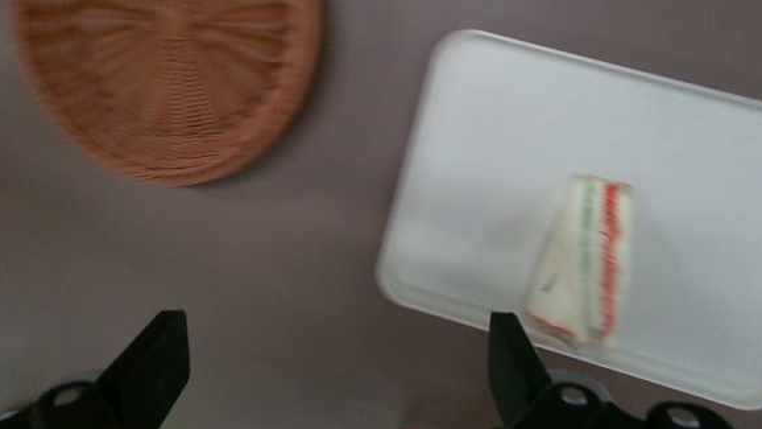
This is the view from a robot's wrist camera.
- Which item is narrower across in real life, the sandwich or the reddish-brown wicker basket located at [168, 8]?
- The sandwich.
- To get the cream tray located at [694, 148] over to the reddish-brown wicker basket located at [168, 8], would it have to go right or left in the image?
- Left.
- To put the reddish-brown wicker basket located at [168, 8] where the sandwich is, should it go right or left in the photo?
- Right.
